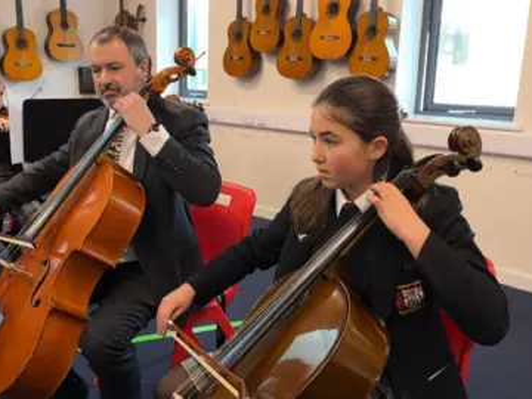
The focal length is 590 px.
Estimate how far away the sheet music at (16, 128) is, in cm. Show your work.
Edges: (15, 100), (18, 163)
Physical span ~ 31.1 cm
Apparent span = sqrt((18 - 15)**2 + (163 - 100)**2) = 63 px
Depth = focal length * physical span / apparent span = 590 * 31.1 / 63 = 291.3 cm
